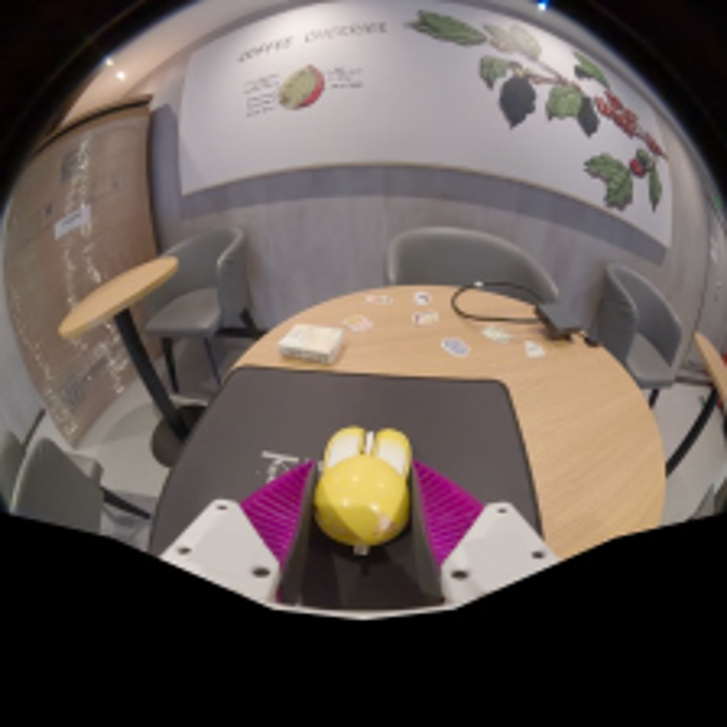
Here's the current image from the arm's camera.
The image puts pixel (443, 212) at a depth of 1153 millimetres.
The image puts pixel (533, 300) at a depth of 876 millimetres.
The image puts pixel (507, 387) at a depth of 267 millimetres.
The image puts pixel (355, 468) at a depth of 130 millimetres.
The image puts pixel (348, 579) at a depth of 136 millimetres.
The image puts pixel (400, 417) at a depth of 245 millimetres.
